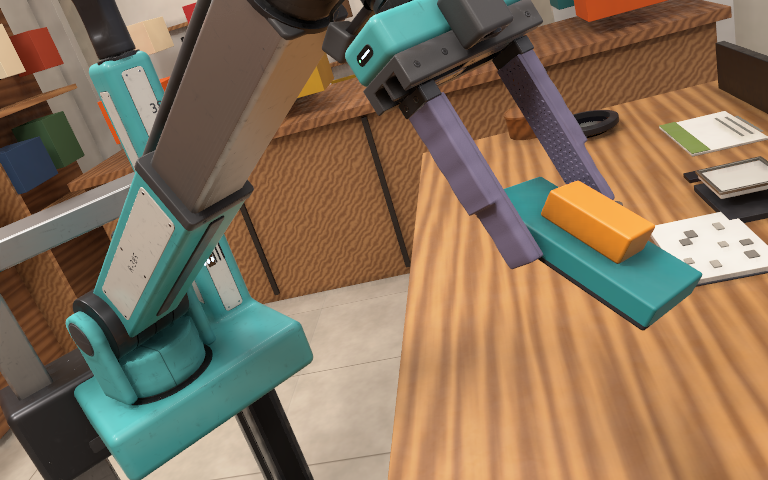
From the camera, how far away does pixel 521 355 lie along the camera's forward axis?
117.0cm

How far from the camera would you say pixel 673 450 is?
0.881m

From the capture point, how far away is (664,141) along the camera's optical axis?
191.7cm

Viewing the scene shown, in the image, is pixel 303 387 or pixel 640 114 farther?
pixel 303 387

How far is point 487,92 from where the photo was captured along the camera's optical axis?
3110mm

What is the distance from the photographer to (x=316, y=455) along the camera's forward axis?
2.415 meters

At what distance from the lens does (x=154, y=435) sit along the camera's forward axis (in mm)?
951

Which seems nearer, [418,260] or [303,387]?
[418,260]

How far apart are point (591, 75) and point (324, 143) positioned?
4.493ft

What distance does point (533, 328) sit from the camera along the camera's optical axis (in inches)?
48.67

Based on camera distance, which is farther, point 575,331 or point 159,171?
point 575,331

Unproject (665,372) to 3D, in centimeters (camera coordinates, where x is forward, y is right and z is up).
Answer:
(102.4, 45.9, -21.6)

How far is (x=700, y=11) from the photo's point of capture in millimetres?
2887

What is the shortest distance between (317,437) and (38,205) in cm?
234.5

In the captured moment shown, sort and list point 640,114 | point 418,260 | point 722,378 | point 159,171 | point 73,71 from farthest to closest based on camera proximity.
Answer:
point 73,71 > point 640,114 > point 418,260 > point 722,378 > point 159,171

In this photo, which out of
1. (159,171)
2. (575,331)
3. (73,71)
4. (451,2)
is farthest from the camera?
(73,71)

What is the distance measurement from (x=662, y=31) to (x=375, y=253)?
1804 mm

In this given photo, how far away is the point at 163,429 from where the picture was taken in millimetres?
958

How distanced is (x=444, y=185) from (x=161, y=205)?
4.919 feet

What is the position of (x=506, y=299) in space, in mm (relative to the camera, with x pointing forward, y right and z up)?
(1360, 265, -129)

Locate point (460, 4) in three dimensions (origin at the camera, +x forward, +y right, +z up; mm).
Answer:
(376, 46, 141)

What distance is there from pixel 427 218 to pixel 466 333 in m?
0.662

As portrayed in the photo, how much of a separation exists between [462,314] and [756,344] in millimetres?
549
